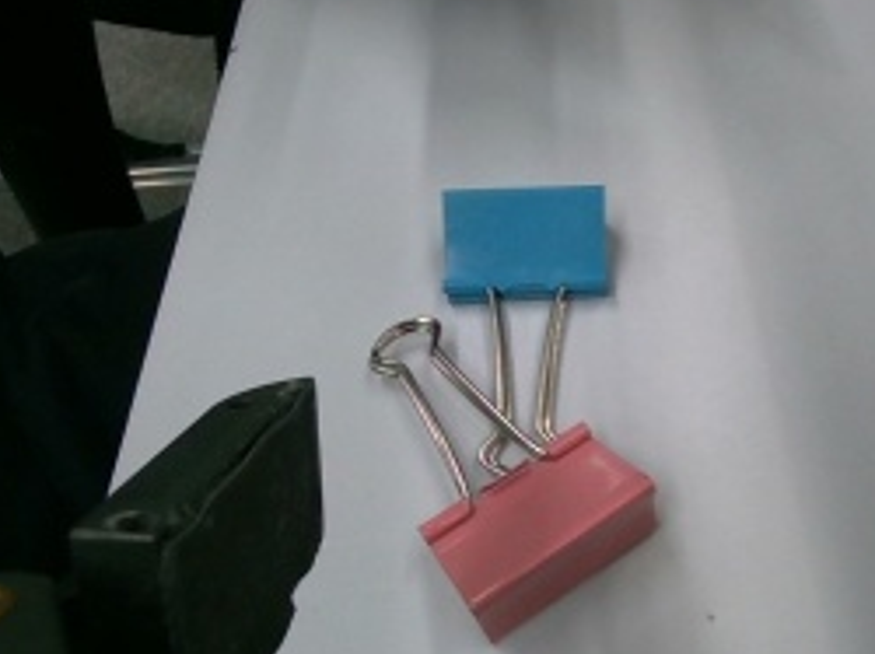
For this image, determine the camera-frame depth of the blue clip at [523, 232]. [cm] 19.0 centimeters
